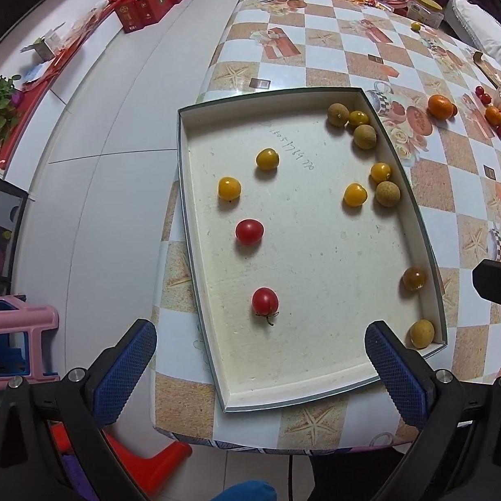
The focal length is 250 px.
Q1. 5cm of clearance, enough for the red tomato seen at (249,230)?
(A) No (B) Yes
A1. (B) Yes

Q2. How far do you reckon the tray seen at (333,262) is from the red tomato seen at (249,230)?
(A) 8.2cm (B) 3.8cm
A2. (A) 8.2cm

